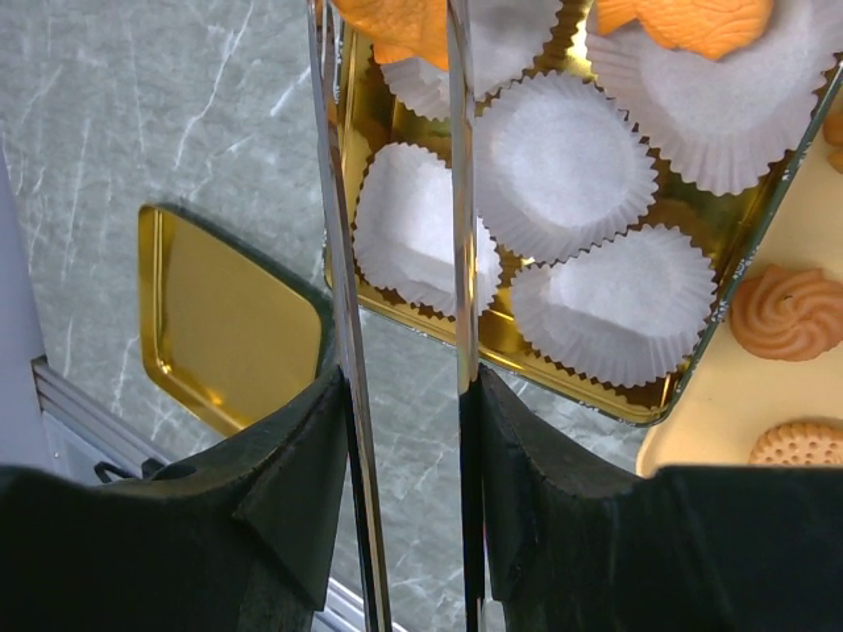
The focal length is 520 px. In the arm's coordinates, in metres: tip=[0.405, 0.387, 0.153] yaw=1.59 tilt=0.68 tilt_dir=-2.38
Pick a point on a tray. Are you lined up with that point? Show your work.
Tray: pixel (727, 224)
Where the gripper would land if lowered vertically: (536, 274)
Gap right in the picture: about 0.072 m
Gap up in the picture: about 0.034 m
Picture right, in the arm's axes = (cos(yaw), sin(yaw)) = (cos(1.59), sin(1.59)) = (-0.019, 1.000)
Picture up, in the arm's axes = (-sin(yaw), cos(yaw)) = (-1.000, -0.019)
Move = gap right * picture right + gap up * picture up = 0.072 * (-0.019, 1.000) + 0.034 * (-1.000, -0.019) = (-0.035, 0.071) m
New position = tip + move = (0.405, 0.387) + (-0.035, 0.071) = (0.370, 0.458) m
Distance to move = sqrt((-0.035)^2 + 0.071^2) = 0.079 m
Lined up (within 0.02 m)? 0.079 >= 0.02, so no
